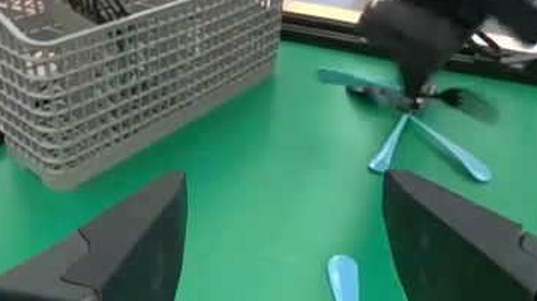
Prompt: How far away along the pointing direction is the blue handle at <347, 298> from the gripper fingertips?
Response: In the gripper's forward direction, the gap from the tips to the blue handle at <347, 298> measures 16.0 cm.

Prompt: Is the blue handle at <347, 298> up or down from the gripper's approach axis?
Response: In the tool frame, the vertical direction toward the blue handle at <347, 298> is down.

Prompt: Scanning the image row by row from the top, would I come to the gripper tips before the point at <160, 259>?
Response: Yes.

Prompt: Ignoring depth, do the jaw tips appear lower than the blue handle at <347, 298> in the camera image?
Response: No.

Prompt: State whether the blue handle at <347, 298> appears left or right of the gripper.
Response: Aligning the TCP with the blue handle at <347, 298> requires a shift to the right.

